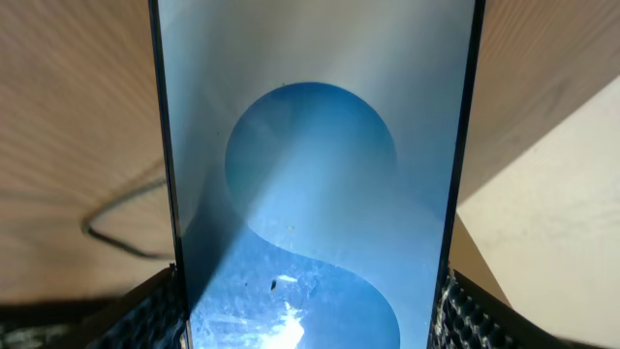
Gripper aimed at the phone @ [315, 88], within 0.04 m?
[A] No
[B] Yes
A
